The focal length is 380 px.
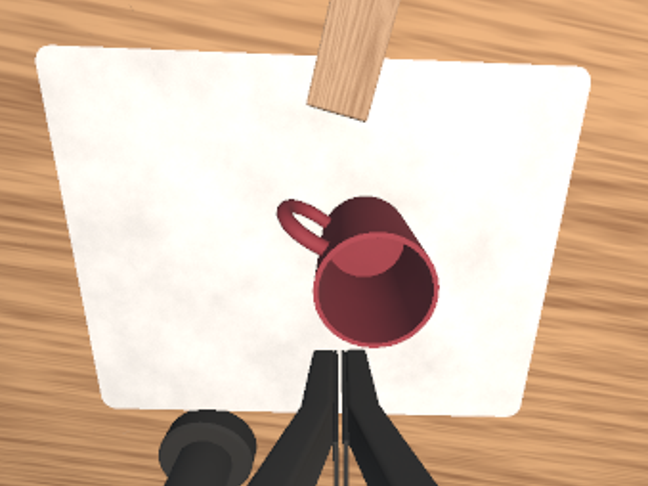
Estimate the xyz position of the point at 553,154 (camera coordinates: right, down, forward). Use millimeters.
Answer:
(179, -68, 286)

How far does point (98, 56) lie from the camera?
281mm

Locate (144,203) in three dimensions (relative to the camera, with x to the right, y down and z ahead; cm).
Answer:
(-14.3, -3.0, 31.2)

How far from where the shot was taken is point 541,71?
269mm

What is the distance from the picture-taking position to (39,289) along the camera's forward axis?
0.341 m

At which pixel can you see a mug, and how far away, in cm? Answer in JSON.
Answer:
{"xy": [367, 270], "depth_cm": 31.7}

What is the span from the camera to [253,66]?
278mm

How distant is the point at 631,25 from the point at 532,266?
0.615 ft

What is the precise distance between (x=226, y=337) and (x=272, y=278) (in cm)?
7.3

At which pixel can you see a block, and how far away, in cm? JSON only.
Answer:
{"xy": [362, 10], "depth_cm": 22.9}

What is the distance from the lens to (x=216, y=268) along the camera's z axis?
12.86 inches

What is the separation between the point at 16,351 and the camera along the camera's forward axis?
1.185 ft

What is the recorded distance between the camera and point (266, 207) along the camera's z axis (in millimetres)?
309

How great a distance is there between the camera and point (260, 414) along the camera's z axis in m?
0.373

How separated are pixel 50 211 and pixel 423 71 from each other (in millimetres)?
313
